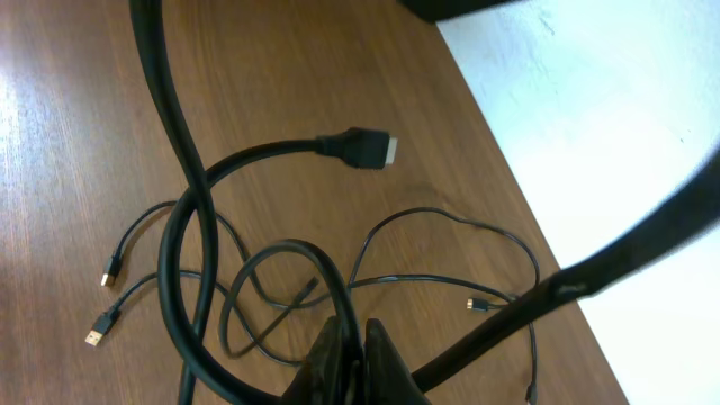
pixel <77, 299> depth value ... 15.3 inches
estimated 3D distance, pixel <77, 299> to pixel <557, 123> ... 24.5 inches
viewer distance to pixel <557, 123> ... 19.6 inches
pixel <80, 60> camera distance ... 19.0 inches
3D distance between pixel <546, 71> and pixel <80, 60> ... 24.7 inches
